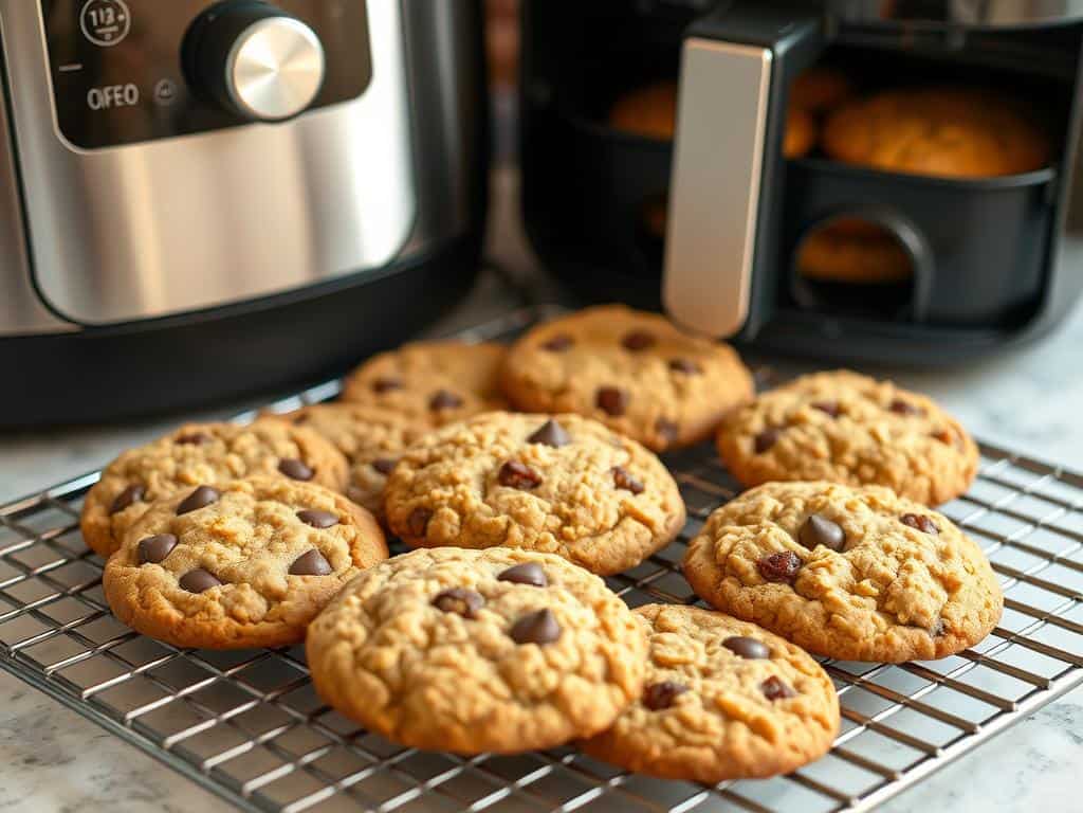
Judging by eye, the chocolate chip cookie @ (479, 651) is 49 centimeters from the camera.
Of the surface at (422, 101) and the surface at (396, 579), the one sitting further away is the surface at (422, 101).
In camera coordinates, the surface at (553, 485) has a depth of 57 centimeters.
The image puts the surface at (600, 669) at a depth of 49 centimeters.
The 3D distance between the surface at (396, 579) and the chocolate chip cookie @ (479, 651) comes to 4 centimeters.
